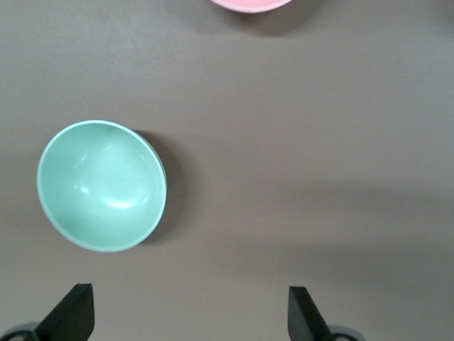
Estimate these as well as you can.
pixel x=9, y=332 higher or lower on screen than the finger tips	lower
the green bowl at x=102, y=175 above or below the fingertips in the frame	above
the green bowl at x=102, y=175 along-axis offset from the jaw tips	9 inches
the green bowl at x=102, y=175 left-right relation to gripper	left
